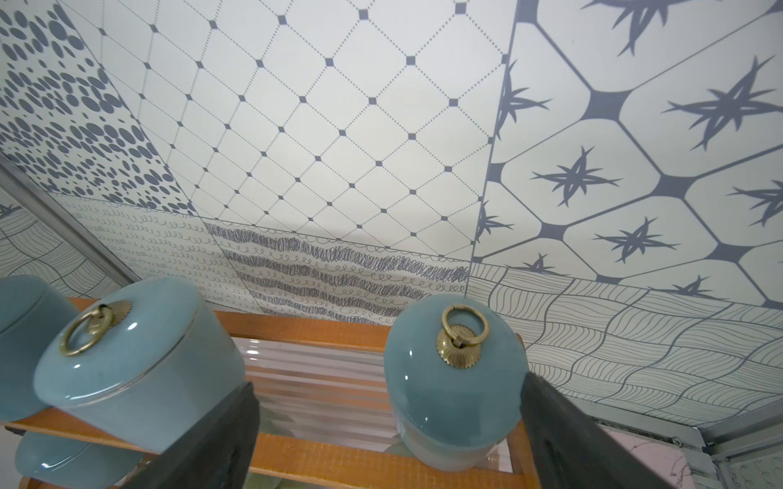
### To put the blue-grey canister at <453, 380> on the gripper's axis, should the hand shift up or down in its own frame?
down

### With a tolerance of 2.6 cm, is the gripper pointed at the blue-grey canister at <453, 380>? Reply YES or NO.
NO

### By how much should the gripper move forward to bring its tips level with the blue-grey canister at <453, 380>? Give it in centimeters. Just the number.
2.5

